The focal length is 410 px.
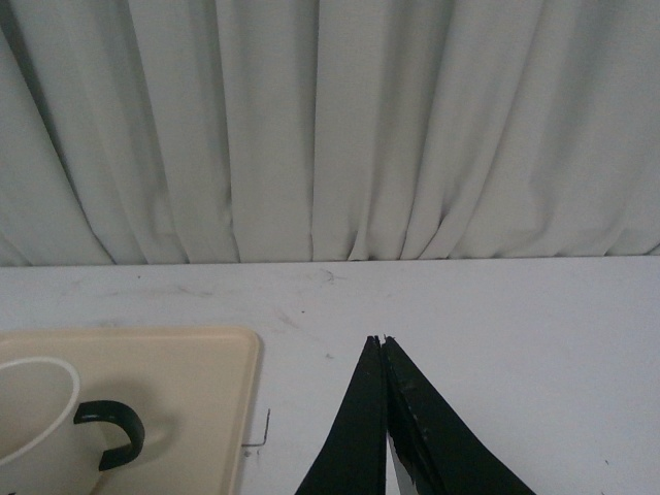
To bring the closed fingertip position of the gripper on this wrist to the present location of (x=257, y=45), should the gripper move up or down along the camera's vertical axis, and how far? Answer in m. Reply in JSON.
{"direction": "up", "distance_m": 0.223}

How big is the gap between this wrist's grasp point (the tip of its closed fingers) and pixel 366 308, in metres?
0.399

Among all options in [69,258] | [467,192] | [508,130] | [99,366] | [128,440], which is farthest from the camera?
[69,258]

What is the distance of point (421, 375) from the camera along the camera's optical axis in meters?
0.082

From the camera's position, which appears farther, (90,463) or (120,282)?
(120,282)

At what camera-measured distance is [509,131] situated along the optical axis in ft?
1.506

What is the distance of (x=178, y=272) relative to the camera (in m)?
0.560

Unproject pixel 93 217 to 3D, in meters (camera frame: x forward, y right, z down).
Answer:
(0.523, -0.305, -0.045)

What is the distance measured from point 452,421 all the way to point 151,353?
16.82 inches

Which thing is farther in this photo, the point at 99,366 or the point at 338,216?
the point at 338,216

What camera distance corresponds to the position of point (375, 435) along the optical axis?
67 millimetres

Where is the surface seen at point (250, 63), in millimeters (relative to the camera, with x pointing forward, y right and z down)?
(405, -80, -187)

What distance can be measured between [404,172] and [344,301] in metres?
0.173

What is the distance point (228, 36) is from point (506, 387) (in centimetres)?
42.9

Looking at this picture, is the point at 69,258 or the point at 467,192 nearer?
the point at 467,192

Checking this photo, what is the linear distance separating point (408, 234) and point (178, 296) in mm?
307

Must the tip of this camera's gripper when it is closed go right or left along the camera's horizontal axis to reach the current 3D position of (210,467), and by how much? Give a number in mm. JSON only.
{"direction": "left", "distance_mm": 103}

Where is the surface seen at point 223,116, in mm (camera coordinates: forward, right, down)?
(443, -116, -147)

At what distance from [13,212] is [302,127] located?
1.239 feet

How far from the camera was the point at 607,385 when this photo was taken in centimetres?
39.8

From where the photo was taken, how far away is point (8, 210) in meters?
0.502

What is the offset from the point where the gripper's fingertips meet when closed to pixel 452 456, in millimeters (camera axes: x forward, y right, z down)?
(-38, 11, 9)

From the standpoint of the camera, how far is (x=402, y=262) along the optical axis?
0.579m

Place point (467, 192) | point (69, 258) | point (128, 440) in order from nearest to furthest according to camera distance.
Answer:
1. point (128, 440)
2. point (467, 192)
3. point (69, 258)

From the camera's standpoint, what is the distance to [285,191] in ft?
1.632

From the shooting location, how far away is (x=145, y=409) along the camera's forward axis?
372mm

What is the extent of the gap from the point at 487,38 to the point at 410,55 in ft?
0.249
